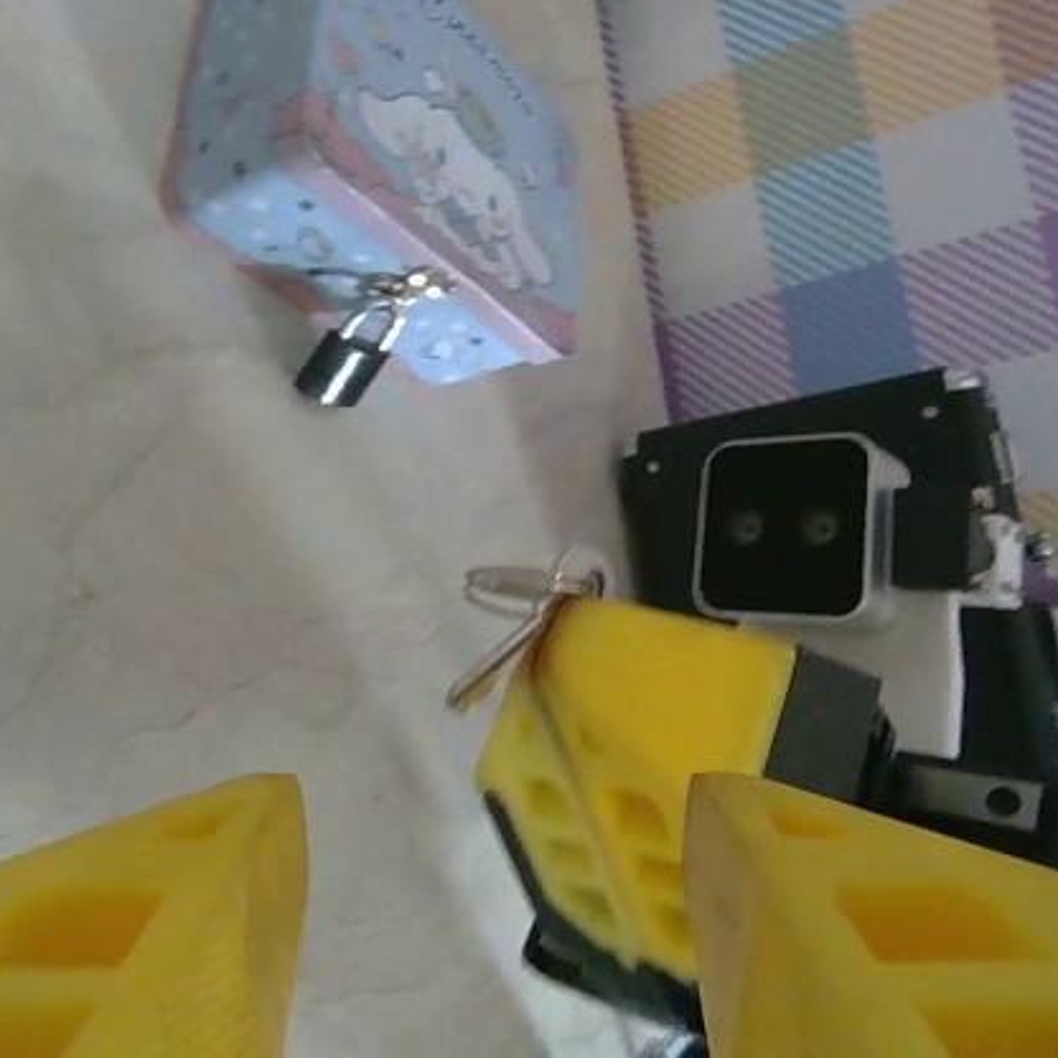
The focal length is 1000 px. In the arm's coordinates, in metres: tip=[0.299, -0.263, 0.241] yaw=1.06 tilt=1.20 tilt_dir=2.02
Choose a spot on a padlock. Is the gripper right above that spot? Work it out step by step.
Padlock: at (344, 364)
Going straight down, the gripper lands: left of the image
Error right in the image ≈ 0.176 m
Error up in the image ≈ 0.186 m
Image right, in the arm's axes = (cos(yaw), sin(yaw)) = (cos(1.06), sin(1.06)) = (0.489, 0.872)
Image up, in the arm's axes = (-sin(yaw), cos(yaw)) = (-0.872, 0.489)
Move = error right * image right + error up * image up = 0.176 * (0.489, 0.872) + 0.186 * (-0.872, 0.489) = (-0.076, 0.244) m
New position = tip + move = (0.299, -0.263) + (-0.076, 0.244) = (0.223, -0.019) m
Length of the move = sqrt((-0.076)^2 + 0.244^2) = 0.256 m
Lined up (within 0.02 m)? 0.256 >= 0.02, so no
